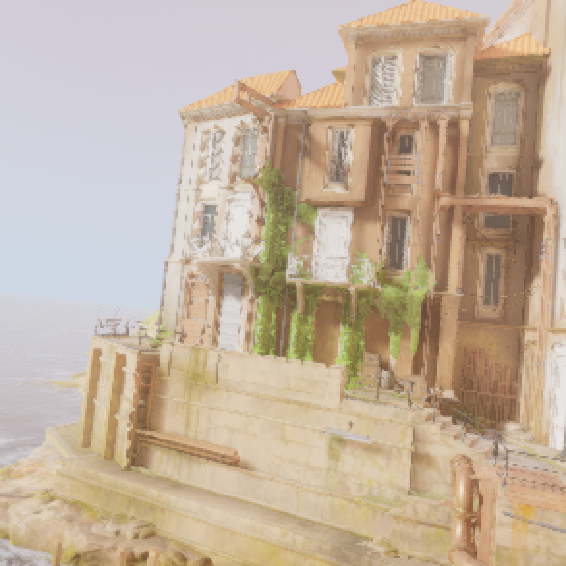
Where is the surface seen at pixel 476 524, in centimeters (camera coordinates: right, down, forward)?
(554, 722, 2036)

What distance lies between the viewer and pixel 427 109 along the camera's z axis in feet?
96.5

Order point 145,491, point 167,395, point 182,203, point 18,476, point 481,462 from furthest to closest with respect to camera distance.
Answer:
point 182,203 → point 18,476 → point 167,395 → point 145,491 → point 481,462

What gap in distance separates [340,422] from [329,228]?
9977mm

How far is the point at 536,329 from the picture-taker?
27890 mm

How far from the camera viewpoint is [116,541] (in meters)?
22.6

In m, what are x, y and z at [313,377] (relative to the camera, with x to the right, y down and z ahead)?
(0.97, 3.58, 24.40)

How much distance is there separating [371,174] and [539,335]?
31.6 feet

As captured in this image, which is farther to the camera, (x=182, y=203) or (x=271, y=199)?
(x=182, y=203)

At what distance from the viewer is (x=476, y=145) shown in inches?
1215

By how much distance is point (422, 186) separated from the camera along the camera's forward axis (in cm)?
2955

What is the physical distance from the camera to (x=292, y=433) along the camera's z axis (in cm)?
2440

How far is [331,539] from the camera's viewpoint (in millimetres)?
21970

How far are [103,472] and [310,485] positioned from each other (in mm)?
8580

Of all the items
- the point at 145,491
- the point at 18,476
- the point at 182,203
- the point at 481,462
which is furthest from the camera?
the point at 182,203

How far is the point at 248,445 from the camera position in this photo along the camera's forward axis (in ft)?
82.1

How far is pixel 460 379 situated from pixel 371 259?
6.59 meters

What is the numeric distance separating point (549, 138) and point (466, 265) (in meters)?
6.38

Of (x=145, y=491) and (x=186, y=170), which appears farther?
(x=186, y=170)

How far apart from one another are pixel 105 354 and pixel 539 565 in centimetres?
2048

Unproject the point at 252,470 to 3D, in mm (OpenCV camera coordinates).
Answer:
(-1393, 7294, 24643)

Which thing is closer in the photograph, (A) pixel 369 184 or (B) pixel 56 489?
(B) pixel 56 489

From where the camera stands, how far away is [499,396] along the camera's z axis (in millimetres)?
29474
